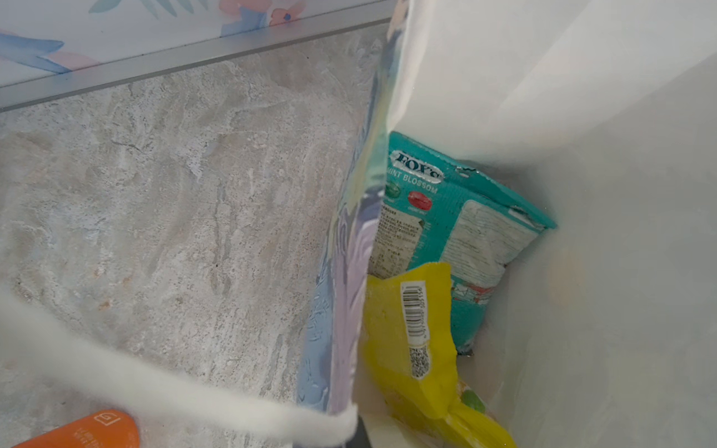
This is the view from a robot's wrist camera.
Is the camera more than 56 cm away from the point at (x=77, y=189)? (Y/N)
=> N
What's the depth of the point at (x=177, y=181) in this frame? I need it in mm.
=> Approximately 347 mm
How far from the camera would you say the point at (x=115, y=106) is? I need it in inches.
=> Approximately 14 in
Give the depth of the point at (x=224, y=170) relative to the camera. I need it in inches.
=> Approximately 14 in
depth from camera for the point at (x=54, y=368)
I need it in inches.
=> Approximately 12 in
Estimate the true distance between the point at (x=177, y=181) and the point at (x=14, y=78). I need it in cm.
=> Approximately 21 cm
